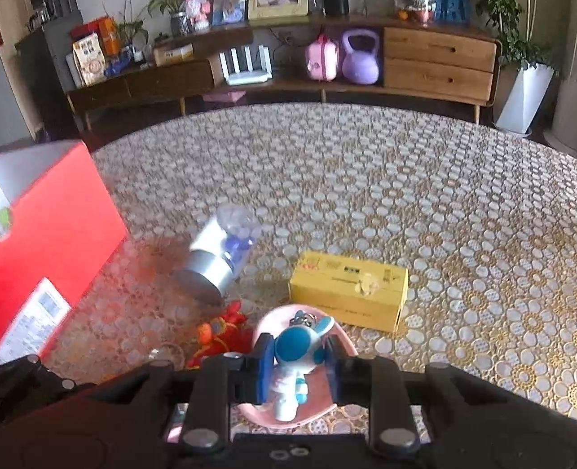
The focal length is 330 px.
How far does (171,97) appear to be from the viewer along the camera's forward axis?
1719 millimetres

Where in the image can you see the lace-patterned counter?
[398,191]

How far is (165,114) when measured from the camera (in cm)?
191.6

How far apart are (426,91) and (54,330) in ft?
5.141

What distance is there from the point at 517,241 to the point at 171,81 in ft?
6.071

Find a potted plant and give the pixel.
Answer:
(521, 87)

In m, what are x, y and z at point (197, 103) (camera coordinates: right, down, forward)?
(-0.565, -0.823, 1.924)

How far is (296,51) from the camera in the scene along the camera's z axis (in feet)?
5.545

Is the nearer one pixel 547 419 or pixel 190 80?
pixel 547 419

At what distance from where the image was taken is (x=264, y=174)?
0.355 meters

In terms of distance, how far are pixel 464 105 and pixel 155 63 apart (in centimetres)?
171.8

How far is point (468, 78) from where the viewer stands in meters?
1.224

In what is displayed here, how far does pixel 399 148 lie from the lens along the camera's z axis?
36.9 cm

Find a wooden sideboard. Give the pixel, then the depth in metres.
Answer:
[438, 63], 1.229 metres

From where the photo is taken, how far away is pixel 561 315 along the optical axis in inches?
7.40

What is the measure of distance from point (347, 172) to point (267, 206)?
94 millimetres

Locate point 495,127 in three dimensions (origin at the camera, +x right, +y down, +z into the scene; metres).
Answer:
(1.019, -0.555, 1.376)

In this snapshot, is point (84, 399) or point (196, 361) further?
point (196, 361)

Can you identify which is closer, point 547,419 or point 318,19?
point 547,419

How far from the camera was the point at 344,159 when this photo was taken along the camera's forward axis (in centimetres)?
35.9
